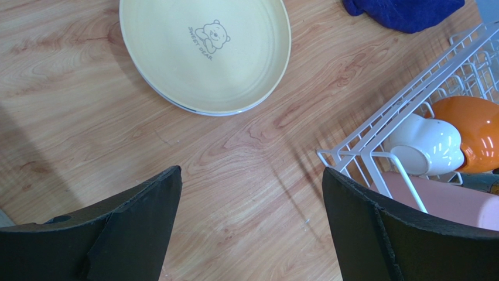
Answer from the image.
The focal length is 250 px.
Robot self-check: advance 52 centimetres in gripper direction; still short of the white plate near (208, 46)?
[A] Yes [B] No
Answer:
[B]
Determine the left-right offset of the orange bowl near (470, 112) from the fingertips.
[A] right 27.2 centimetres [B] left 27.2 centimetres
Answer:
[A]
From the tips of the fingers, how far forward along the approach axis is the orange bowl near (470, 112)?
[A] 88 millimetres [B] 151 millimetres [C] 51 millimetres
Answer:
[B]
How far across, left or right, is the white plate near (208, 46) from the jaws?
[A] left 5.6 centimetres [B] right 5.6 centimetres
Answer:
[A]
